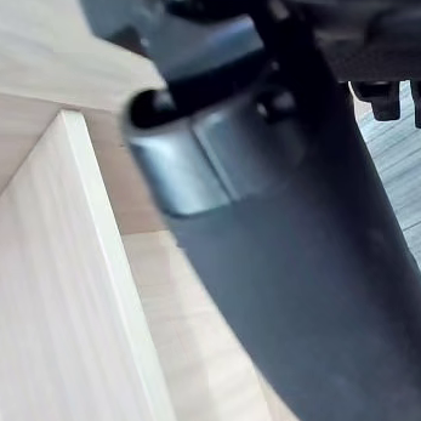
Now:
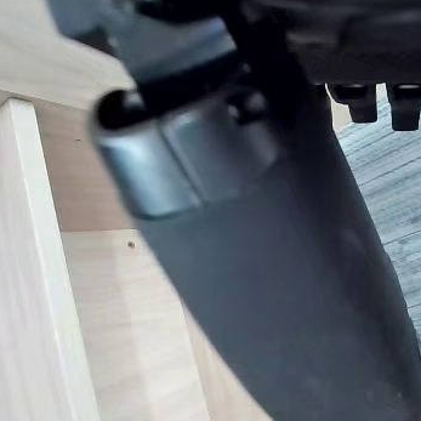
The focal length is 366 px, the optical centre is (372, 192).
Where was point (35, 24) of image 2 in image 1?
[75, 37]
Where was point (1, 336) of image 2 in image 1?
[75, 325]
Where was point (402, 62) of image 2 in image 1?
on the gripper
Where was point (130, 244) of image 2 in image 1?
hidden
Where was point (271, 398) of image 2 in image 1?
on the gripper
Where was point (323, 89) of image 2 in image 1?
on the gripper
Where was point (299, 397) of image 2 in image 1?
on the gripper
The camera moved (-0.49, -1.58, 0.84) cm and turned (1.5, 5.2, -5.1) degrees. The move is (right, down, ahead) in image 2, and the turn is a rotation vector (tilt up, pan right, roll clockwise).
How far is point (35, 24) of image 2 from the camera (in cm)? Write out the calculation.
In image 1: (75, 37)
Lens distortion: too large to triangulate
Estimated depth ≈ 26.0 cm
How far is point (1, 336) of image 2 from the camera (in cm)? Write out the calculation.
In image 1: (75, 325)
Lens distortion: too large to triangulate
Estimated depth ≈ 30.2 cm
